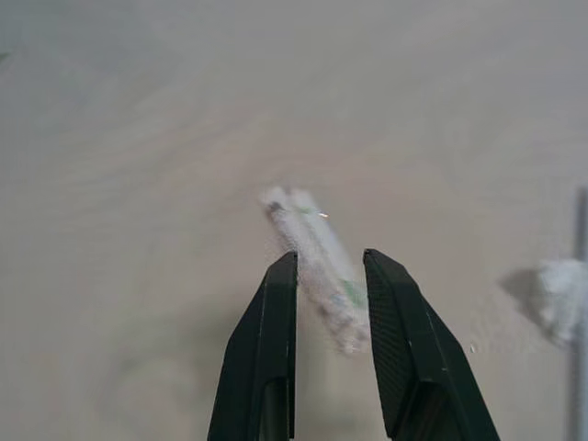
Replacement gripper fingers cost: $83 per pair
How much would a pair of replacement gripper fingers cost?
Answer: $83 per pair
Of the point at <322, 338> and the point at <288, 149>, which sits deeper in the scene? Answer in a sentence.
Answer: Between the point at <322, 338> and the point at <288, 149>, the more distant from the lens is the point at <288, 149>.
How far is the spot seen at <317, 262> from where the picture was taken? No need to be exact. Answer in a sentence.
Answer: Seen from the camera, the spot seen at <317, 262> lies at a depth of 10 inches.
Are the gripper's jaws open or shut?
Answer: The gripper's jaws are open.
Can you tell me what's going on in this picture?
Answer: Two dark gripper fingers point toward a narrow, whitish packet-like item on a pale surface, with a crumpled white object and a grey bar blurred at the right edge.
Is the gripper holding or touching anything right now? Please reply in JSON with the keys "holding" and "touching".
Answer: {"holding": null, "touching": null}
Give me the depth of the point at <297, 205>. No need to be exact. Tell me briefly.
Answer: The point at <297, 205> sits 12 inches from the camera.
